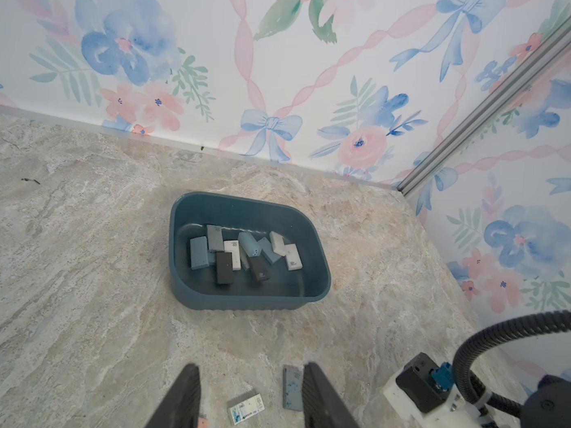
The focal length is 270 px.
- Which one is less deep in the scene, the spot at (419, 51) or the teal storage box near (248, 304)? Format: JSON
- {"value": "teal storage box near (248, 304)"}
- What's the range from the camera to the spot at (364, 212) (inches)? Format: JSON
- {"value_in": 28.2}
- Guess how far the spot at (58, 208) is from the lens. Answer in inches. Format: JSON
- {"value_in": 13.8}
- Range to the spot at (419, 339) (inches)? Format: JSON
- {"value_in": 21.3}
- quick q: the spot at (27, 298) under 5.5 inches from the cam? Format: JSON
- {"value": false}
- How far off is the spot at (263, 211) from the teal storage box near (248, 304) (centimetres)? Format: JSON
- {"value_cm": 16.1}
